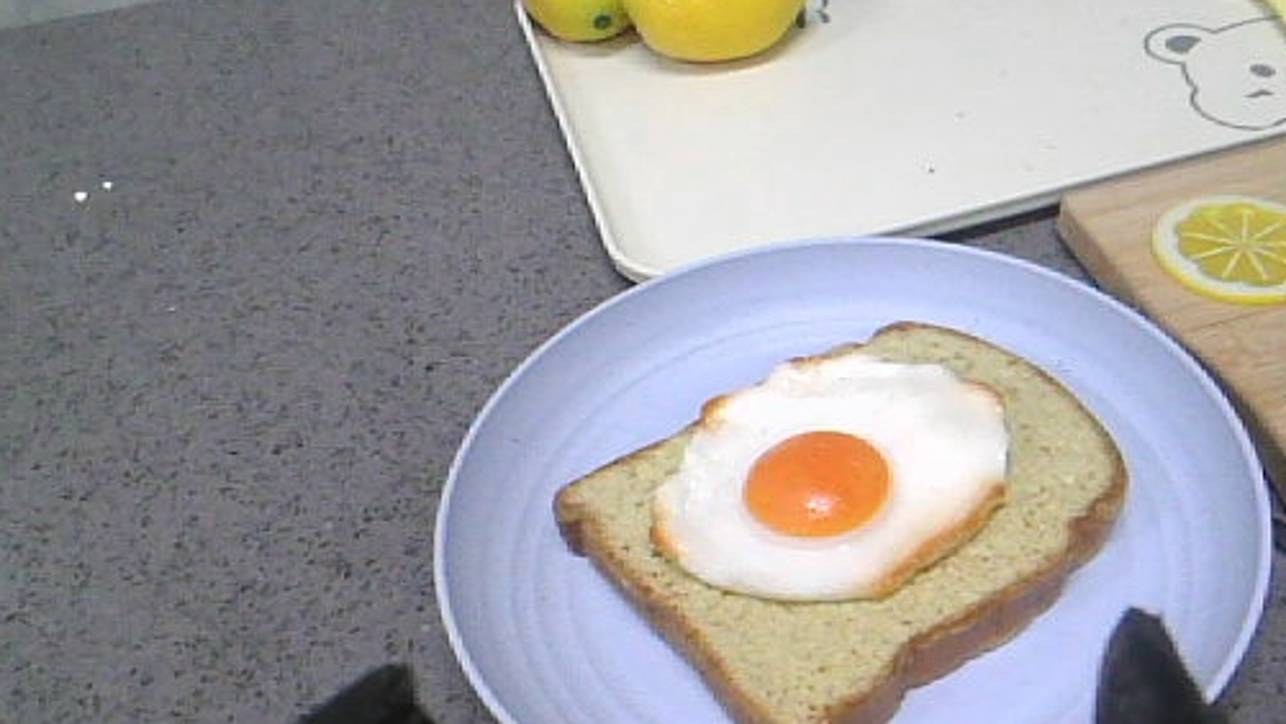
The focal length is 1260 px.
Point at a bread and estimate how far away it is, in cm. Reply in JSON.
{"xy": [809, 676], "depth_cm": 31.2}
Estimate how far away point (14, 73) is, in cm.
61.5
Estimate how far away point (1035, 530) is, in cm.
33.9
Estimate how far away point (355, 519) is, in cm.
39.1
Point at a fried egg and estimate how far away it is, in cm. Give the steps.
Position in the image: (827, 478)
Opposite edges: (673, 476), (1004, 476)
Size in pixels = 1004 - 673 = 331 px
Physical size: about 9.2 cm
Depth = focal length * physical size / size in pixels = 1260 * 9.2 / 331 = 35.0 cm
